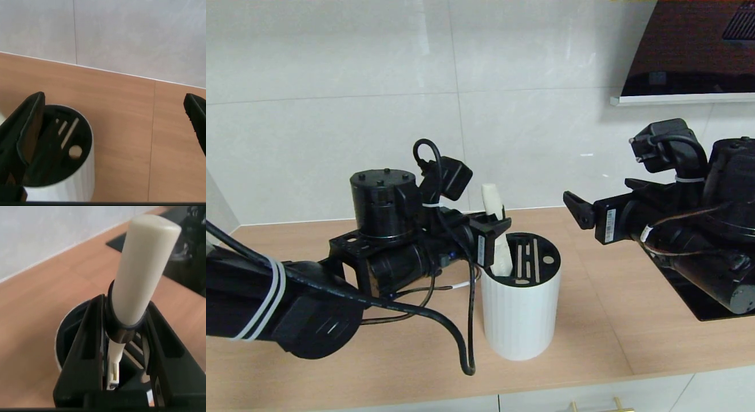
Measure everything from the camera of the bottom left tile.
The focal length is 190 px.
pixel (22,349) depth:
39.5cm
pixel (38,378) observed depth:
35.5cm
pixel (10,276) distance to camera:
54.9cm
distance from camera to pixel (47,375):
36.0cm
pixel (53,241) depth value:
59.5cm
which nearer pixel (178,263) or pixel (158,291):
Pixel (158,291)
